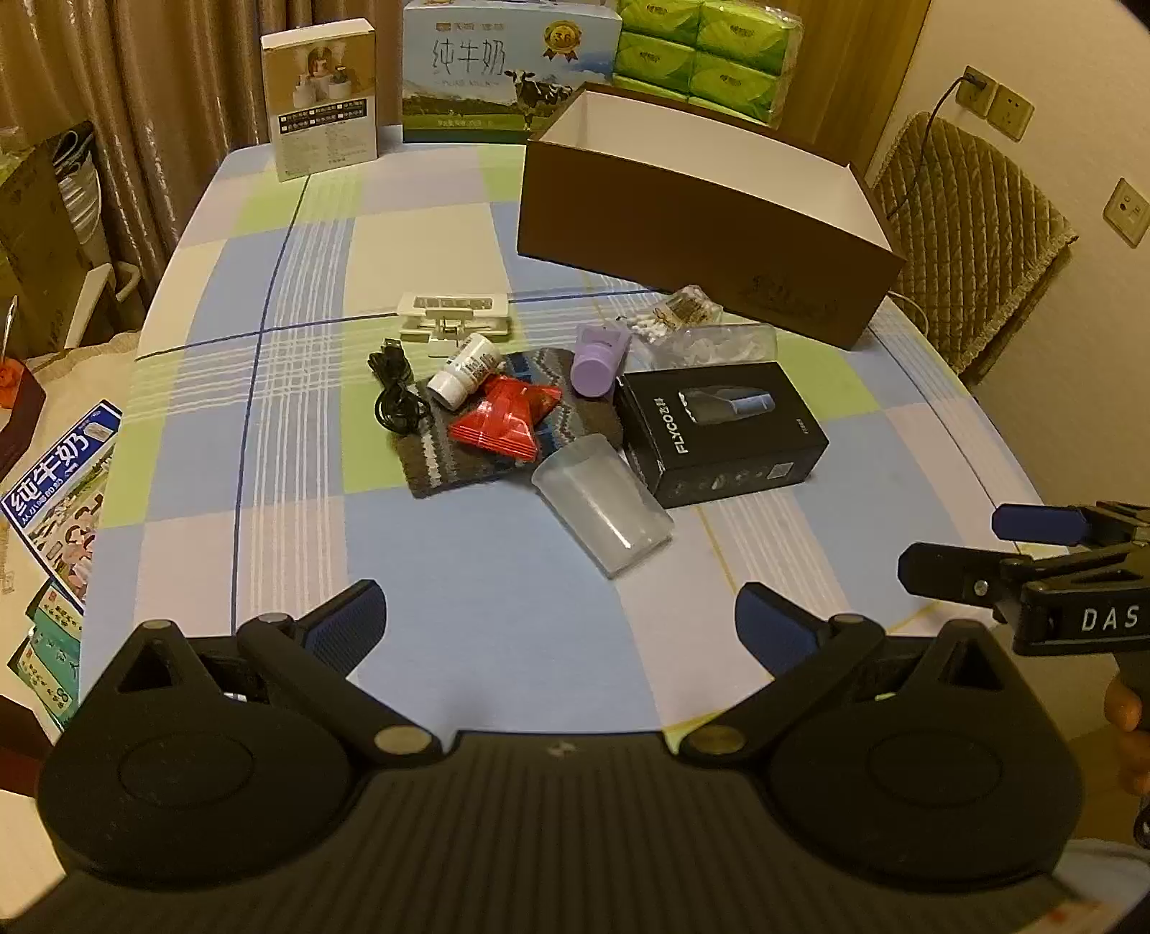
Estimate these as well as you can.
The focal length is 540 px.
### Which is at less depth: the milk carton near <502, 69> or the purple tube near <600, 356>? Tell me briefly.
The purple tube, I think.

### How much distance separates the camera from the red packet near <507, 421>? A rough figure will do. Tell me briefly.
I'd say 304 millimeters.

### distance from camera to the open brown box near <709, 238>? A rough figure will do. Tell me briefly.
The depth is 416 millimeters.

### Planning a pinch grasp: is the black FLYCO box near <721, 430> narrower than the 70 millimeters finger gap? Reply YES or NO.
NO

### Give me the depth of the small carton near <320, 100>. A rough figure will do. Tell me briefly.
Around 476 millimeters.

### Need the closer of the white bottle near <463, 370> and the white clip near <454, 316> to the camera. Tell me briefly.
The white bottle is closer to the camera.

